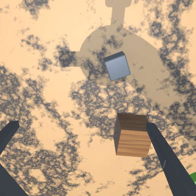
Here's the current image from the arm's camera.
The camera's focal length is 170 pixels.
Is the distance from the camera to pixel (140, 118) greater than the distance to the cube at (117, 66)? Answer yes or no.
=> Yes.
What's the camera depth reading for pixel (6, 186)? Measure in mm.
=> 1614
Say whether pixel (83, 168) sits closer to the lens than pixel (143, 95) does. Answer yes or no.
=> No.
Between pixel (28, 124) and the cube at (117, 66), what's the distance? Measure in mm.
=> 180
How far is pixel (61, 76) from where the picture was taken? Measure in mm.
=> 246
